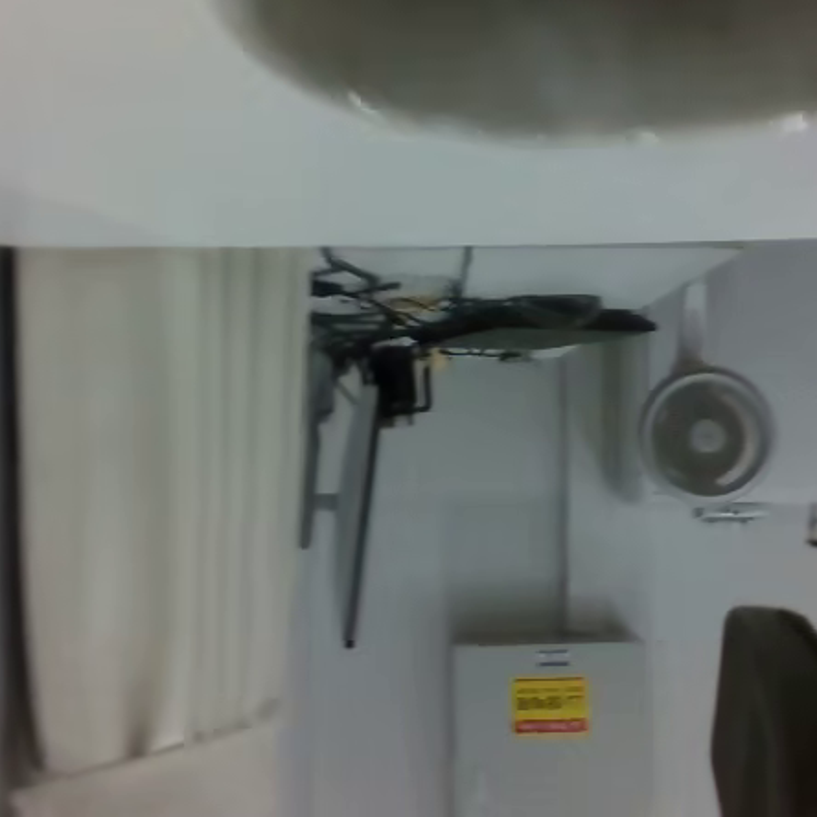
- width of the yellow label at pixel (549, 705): 15.2 centimeters
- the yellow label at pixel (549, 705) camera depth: 227.6 centimeters
